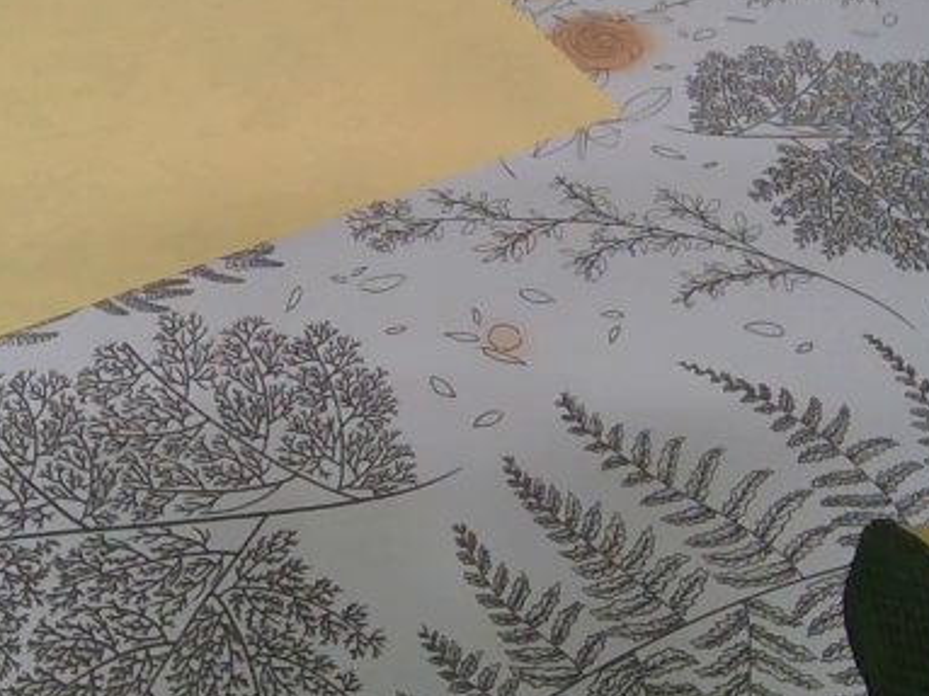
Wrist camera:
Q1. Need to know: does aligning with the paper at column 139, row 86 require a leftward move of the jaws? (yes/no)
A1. yes

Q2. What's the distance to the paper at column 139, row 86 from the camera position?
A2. It's roughly 11 inches from the lens.

